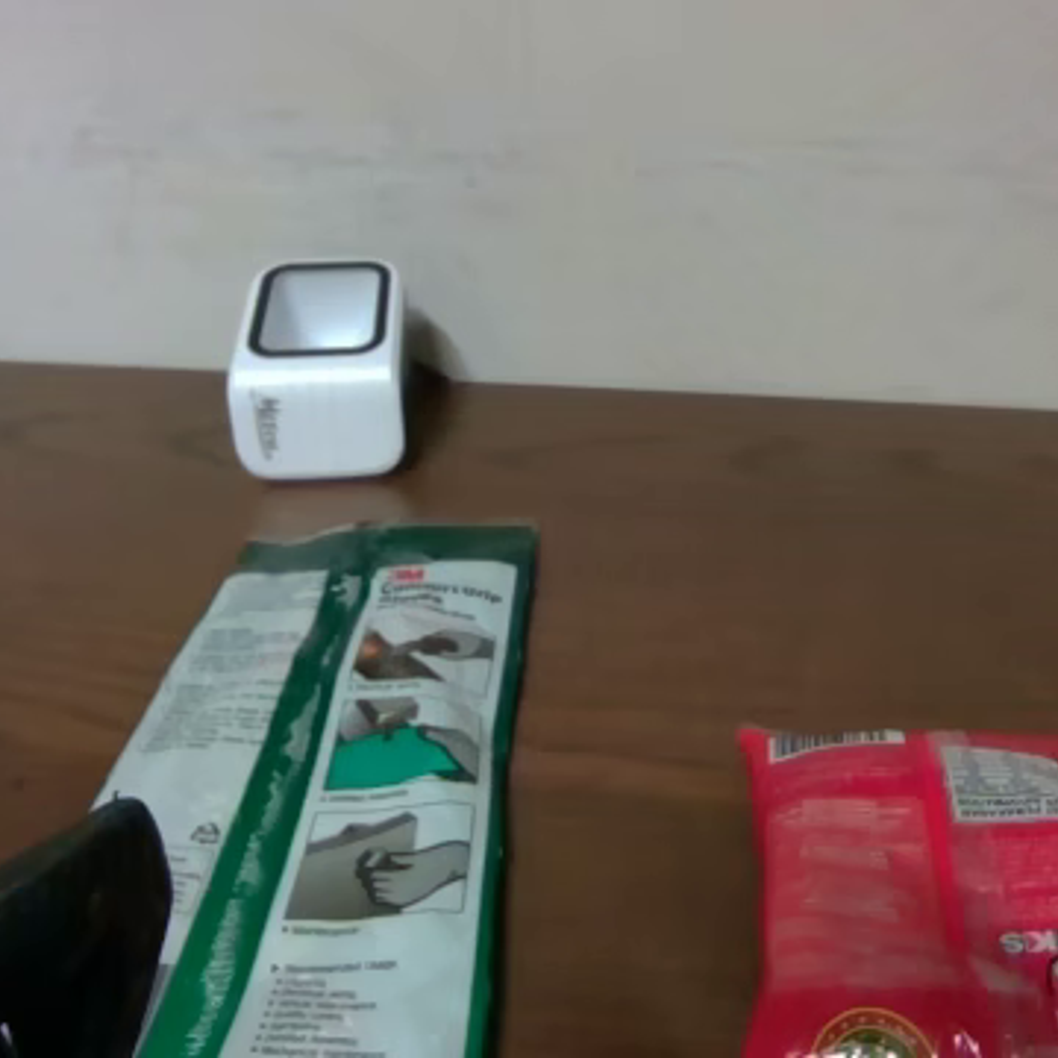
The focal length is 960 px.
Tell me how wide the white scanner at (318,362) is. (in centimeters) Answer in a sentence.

The real-world width of the white scanner at (318,362) is close to 8.6 cm.

